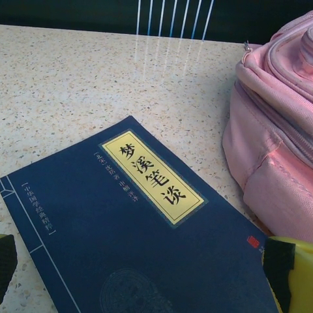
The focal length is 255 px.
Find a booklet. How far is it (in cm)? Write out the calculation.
Position in the image: (140, 241)
Edge pixels: (47, 289), (228, 202)
Apparent size = sqrt((228 - 47)**2 + (289 - 202)**2) = 201 px
Actual size ~ 13.4 cm
Depth = focal length * actual size / apparent size = 255 * 13.4 / 201 = 17.0 cm
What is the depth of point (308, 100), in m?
0.171
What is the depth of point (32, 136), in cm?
23.5
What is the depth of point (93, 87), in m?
0.294
